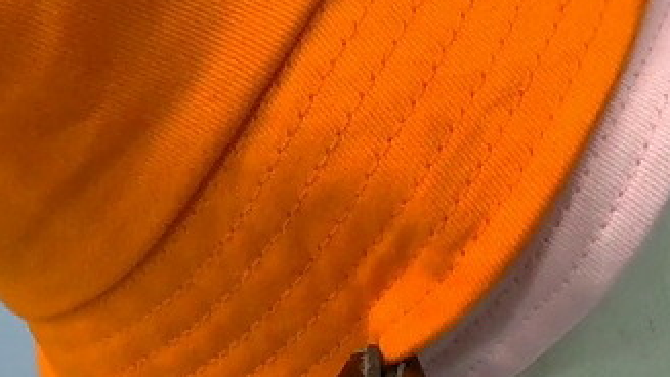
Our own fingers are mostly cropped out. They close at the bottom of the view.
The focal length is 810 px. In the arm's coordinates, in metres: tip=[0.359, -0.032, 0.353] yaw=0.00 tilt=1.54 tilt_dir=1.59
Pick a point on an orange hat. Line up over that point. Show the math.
Orange hat: at (234, 62)
Going straight down, the gripper lands at: (392, 368)
Gap right in the picture ≈ 0.010 m, ignoring height (the point only appears left of the landing spot because of the viewpoint)
Gap up in the picture ≈ 0.028 m
Picture right, in the arm's axes = (cos(yaw), sin(yaw)) = (cos(0.00), sin(0.00)) = (1.000, 0.000)
Picture up, in the arm's axes = (-sin(yaw), cos(yaw)) = (0.000, 1.000)
Move = gap right * picture right + gap up * picture up = 0.010 * (1.000, 0.000) + 0.028 * (0.000, 1.000) = (0.010, 0.028) m
Goal = tip + move = (0.359, -0.032) + (0.010, 0.028) = (0.369, -0.004) m
Length of the move = sqrt(0.010^2 + 0.028^2) = 0.030 m
Lined up before the move (within 0.02 m)? 0.030 >= 0.02, so no
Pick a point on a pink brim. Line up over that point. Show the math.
Pink brim: at (632, 169)
Going straight down, the gripper lands at: (392, 368)
Gap right in the picture ≈ 0.053 m
Gap up in the picture ≈ 0.016 m
Picture right, in the arm's axes = (cos(yaw), sin(yaw)) = (cos(0.00), sin(0.00)) = (1.000, 0.000)
Picture up, in the arm's axes = (-sin(yaw), cos(yaw)) = (0.000, 1.000)
Move = gap right * picture right + gap up * picture up = 0.053 * (1.000, 0.000) + 0.016 * (0.000, 1.000) = (0.053, 0.016) m
Goal = tip + move = (0.359, -0.032) + (0.053, 0.016) = (0.412, -0.016) m
Length of the move = sqrt(0.053^2 + 0.016^2) = 0.055 m
Lined up before the move (within 0.02 m)? 0.055 >= 0.02, so no
